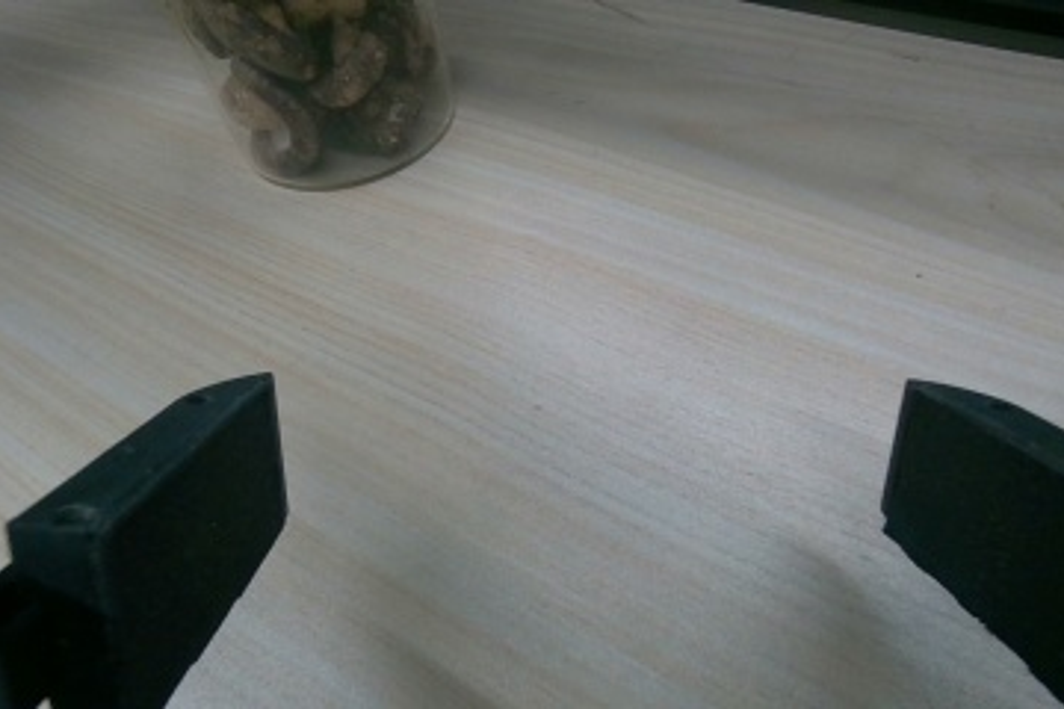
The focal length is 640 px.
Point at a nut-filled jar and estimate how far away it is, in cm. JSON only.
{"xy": [323, 66], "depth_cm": 15.2}
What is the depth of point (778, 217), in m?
0.153
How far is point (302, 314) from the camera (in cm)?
15.0
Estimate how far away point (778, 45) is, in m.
0.195
